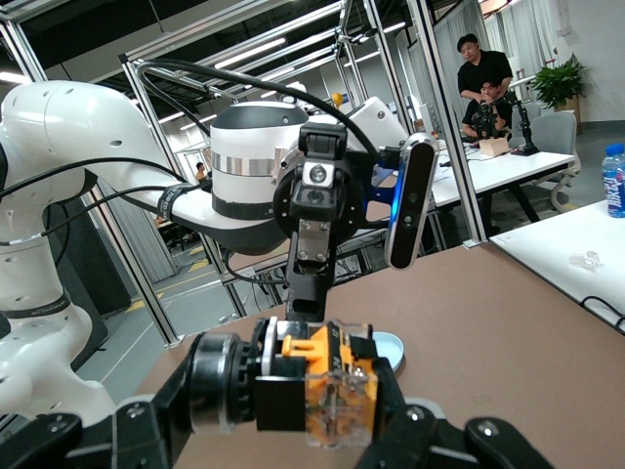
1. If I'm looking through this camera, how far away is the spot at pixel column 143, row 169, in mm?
421 mm.
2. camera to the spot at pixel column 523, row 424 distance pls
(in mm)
590 mm.
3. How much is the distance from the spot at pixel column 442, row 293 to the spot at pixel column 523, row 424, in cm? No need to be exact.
48 cm.
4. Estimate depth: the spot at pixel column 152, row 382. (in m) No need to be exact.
1.14 m.
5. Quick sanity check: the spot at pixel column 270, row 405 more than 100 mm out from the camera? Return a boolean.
True
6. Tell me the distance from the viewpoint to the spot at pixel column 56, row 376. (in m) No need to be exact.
0.61 m.
